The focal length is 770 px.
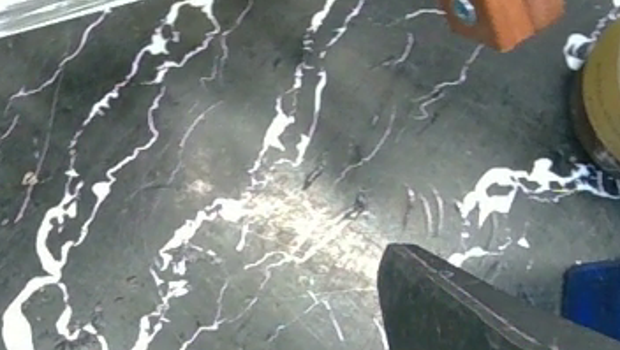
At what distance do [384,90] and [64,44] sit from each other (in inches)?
5.63

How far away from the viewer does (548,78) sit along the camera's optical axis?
0.34 metres

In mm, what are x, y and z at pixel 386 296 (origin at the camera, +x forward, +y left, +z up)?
(151, -14, -23)

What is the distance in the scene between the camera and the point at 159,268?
31.6cm

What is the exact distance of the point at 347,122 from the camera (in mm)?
333

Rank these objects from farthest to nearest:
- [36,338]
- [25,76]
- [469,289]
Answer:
[25,76], [36,338], [469,289]

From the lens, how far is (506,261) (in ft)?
1.07

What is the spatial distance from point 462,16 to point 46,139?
0.21 meters

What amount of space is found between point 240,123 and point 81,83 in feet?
0.24

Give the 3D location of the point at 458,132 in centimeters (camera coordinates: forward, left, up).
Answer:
(33.6, -6.0, 1.8)

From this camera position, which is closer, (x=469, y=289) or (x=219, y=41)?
(x=469, y=289)

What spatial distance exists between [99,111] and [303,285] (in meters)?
0.12

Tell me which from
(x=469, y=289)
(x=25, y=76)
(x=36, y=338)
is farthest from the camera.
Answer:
(x=25, y=76)

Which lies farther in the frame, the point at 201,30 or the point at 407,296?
the point at 201,30

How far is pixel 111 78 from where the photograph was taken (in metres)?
0.33

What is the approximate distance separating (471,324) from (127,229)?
23.0 centimetres

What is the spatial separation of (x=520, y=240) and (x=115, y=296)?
0.549 ft

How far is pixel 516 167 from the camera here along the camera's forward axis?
13.18 inches

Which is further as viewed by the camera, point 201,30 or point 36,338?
point 201,30

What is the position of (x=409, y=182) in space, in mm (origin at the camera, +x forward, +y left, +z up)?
(330, -40, -3)

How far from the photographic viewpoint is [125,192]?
1.051 feet

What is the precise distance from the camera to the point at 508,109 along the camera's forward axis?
0.34m

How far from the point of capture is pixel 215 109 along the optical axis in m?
0.33
